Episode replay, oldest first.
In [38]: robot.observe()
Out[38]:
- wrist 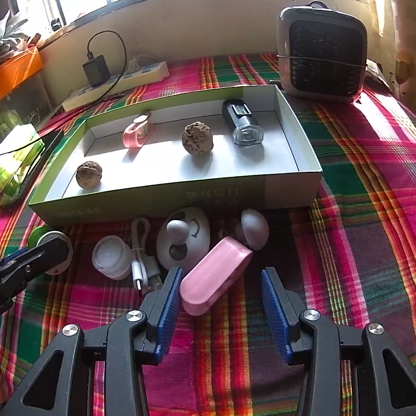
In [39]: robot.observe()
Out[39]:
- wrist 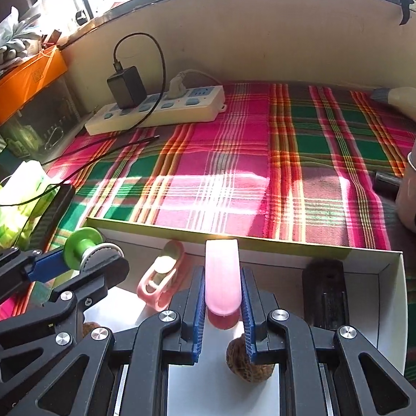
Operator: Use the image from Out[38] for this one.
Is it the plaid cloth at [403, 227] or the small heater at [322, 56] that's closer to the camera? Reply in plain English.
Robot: The plaid cloth.
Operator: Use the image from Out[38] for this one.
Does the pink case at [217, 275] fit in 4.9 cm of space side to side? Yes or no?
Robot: yes
